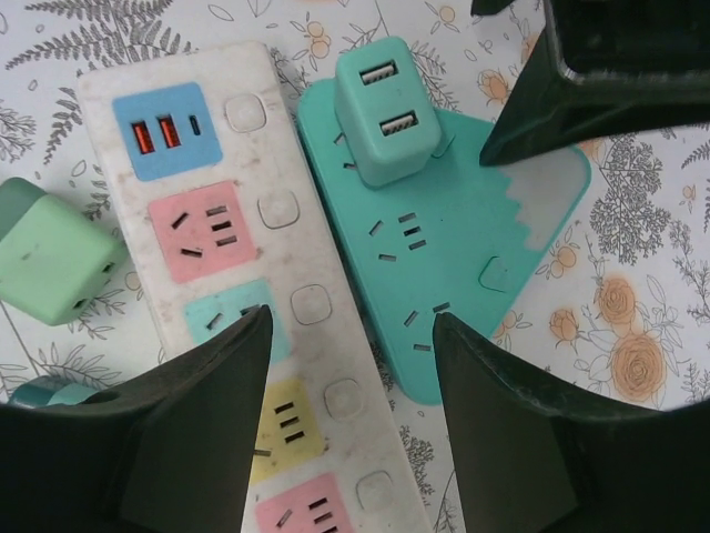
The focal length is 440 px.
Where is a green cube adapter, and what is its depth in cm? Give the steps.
Pixel: (56, 261)
Edge pixels: (15, 307), (71, 206)
Apparent span = √((71 - 15)² + (307 - 206)²) = 115 px
Physical span ≈ 4.2 cm
Depth = focal length · physical span / apparent span = 440 · 4.2 / 115 = 16.1 cm
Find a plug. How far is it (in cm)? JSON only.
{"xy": [383, 122], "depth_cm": 14.2}
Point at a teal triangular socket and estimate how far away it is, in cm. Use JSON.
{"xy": [466, 233], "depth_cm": 19.1}
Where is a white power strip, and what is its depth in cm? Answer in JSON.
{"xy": [250, 161], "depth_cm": 17.9}
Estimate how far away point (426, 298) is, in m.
0.190
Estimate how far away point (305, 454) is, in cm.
17.7
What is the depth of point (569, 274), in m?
0.249
